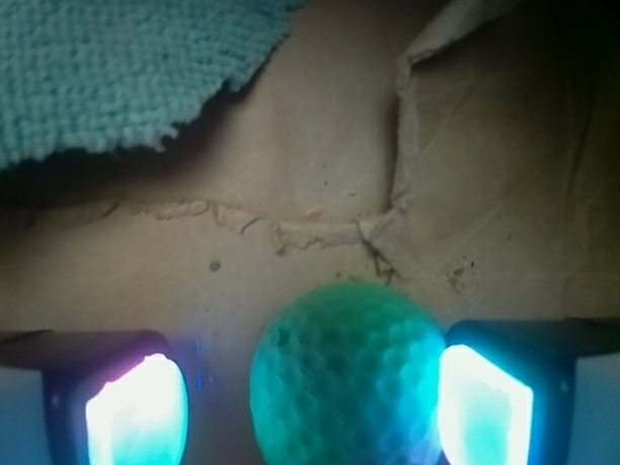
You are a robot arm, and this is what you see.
### Depth of the spot at pixel (361,183) from the viewer, in cm? Answer in JSON.
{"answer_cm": 9.8}

### Report the depth value at the spot at pixel (368,200). Answer in cm. Answer in JSON.
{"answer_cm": 9.8}

### How far is the spot at pixel (556,35) from me, looking through this camera, in cm? Answer in JSON.
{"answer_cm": 10.3}

### What's the camera's distance to the spot at pixel (456,187), in cm? Answer in JSON.
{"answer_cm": 9.9}

### The spot at pixel (247,304) — depth, in cm? Answer in JSON.
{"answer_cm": 9.0}

### Tell me how far into the scene the spot at pixel (467,91) sits, measured from the camera. Answer in cm. Answer in JSON.
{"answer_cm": 10.1}

### I'd like the distance from the camera to the spot at pixel (556,53). Answer in cm. Answer in JSON.
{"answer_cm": 10.3}

